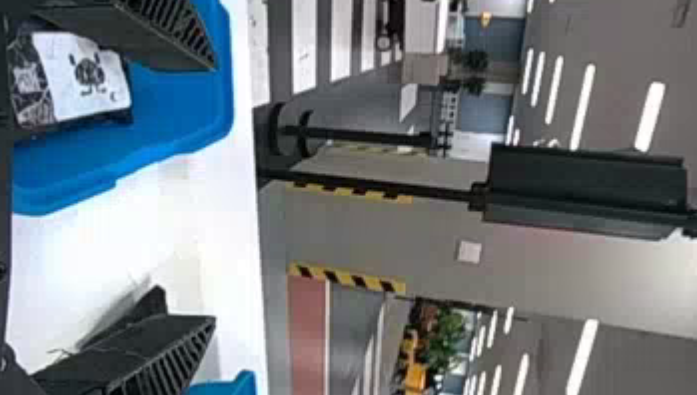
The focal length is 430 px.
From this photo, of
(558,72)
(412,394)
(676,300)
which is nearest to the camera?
(676,300)

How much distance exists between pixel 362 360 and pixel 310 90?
4.319 metres

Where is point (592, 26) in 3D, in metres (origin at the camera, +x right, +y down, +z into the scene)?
(3.580, -2.514, 6.084)

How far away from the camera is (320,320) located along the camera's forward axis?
12.612ft

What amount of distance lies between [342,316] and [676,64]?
3.850 metres

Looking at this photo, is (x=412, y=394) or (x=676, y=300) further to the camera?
(x=412, y=394)

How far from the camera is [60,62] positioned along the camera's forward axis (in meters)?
0.295

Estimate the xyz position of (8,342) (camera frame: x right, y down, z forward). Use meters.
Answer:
(-0.251, 0.107, 0.334)

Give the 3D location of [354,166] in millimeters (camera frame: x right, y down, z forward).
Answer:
(43, -202, 2820)

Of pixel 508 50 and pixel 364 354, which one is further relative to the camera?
pixel 508 50

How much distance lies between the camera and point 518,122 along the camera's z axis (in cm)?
1095.4

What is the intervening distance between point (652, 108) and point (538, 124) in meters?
5.055

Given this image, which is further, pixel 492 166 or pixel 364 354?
pixel 364 354

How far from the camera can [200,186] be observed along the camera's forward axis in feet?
1.796

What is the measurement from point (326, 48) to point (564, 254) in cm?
209.3

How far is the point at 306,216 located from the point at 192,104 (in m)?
2.331

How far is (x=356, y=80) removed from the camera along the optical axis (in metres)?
4.023

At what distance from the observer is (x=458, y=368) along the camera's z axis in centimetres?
1102.8

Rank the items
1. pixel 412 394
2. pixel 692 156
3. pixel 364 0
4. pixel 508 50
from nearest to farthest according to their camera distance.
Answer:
pixel 692 156 < pixel 364 0 < pixel 412 394 < pixel 508 50

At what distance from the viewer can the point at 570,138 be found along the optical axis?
20.578 feet

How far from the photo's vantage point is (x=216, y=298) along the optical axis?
0.612 m

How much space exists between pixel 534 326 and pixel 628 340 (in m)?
3.231

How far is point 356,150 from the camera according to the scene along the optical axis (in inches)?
131.10
